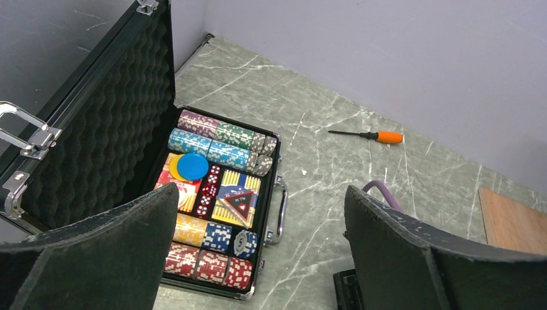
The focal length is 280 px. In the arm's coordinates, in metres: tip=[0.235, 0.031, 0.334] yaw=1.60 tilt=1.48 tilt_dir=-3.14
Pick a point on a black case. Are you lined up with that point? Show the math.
Black case: at (86, 165)
Spot straight below the gripper: (203, 282)
Offset right in the image ~ -0.145 m
Offset up in the image ~ 0.079 m
Image right, in the arm's axes = (cos(yaw), sin(yaw)) = (cos(1.60), sin(1.60)) = (-0.029, 1.000)
Image up, in the arm's axes = (-sin(yaw), cos(yaw)) = (-1.000, -0.029)
Move = offset right * image right + offset up * image up = -0.145 * (-0.029, 1.000) + 0.079 * (-1.000, -0.029) = (-0.075, -0.147) m
Goal = tip + move = (0.235, 0.031) + (-0.075, -0.147) = (0.160, -0.116) m
Distance to move = sqrt((-0.075)**2 + (-0.147)**2) = 0.165 m
Lined up (within 0.02 m)? 0.165 >= 0.02, so no
